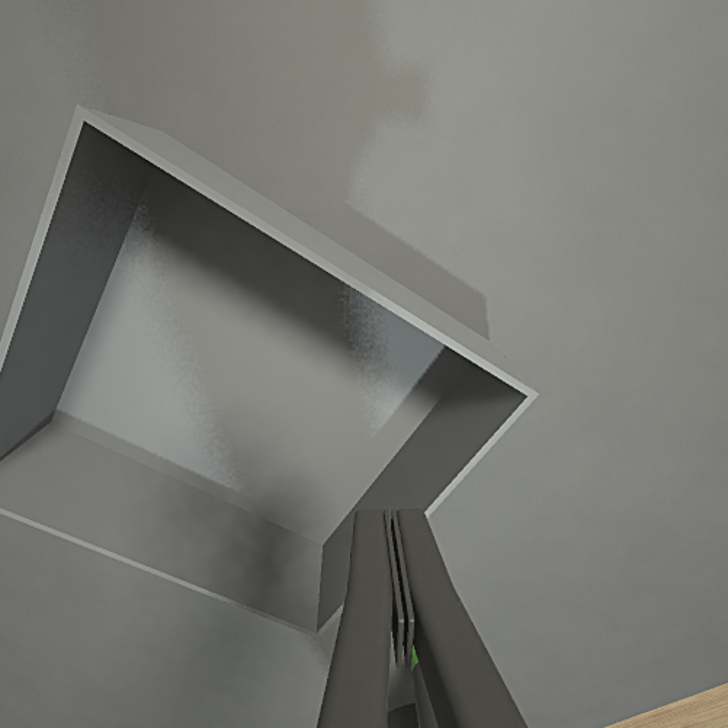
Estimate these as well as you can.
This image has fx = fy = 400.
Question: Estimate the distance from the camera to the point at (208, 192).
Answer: 13.1 cm

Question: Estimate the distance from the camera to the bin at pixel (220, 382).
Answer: 22.4 cm

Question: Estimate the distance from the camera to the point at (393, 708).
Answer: 35.9 cm

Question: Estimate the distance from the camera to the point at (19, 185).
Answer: 18.2 cm

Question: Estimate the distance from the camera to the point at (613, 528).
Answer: 28.2 cm

